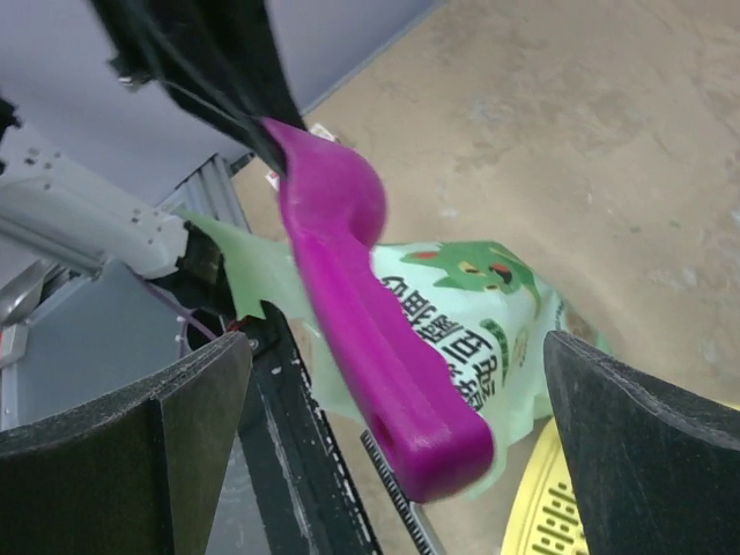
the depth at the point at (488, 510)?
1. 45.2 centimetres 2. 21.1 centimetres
1. 45.2 centimetres
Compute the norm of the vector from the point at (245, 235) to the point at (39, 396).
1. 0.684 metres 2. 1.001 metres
1. 0.684 metres
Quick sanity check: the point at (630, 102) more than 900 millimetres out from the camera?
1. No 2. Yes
1. No
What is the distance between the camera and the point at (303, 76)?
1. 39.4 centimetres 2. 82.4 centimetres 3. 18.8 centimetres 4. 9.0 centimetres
2. 82.4 centimetres
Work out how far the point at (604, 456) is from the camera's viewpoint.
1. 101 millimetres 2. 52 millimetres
1. 101 millimetres
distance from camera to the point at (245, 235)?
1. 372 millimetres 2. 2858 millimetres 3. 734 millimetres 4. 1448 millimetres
1. 372 millimetres
